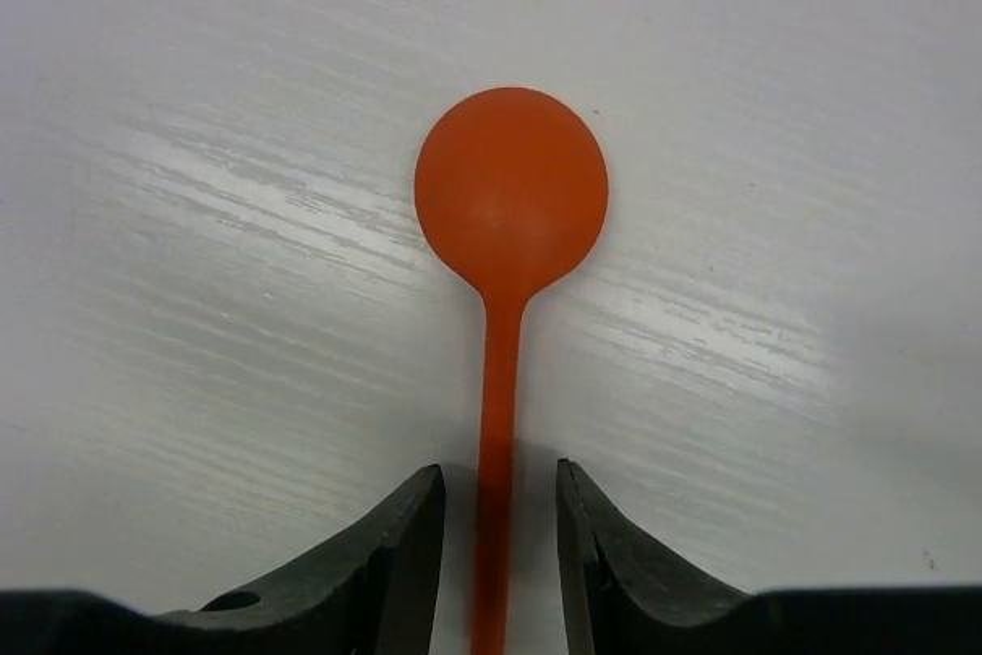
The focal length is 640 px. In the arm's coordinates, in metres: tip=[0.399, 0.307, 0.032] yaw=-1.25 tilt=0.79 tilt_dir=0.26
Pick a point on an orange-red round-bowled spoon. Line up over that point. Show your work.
Orange-red round-bowled spoon: pixel (511, 171)
Where the gripper would land: (499, 476)
Offset right in the image ≈ 0.004 m
Offset up in the image ≈ 0.065 m
Image right, in the arm's axes = (cos(yaw), sin(yaw)) = (cos(-1.25), sin(-1.25)) = (0.315, -0.949)
Image up, in the arm's axes = (-sin(yaw), cos(yaw)) = (0.949, 0.315)
Move = offset right × image right + offset up × image up = 0.004 × (0.315, -0.949) + 0.065 × (0.949, 0.315) = (0.063, 0.017) m
New position = tip + move = (0.399, 0.307) + (0.063, 0.017) = (0.462, 0.324) m
Distance to move = √(0.063² + 0.017²) = 0.065 m
Already lined up (within 0.02 m)? 0.065 ≥ 0.02, so no
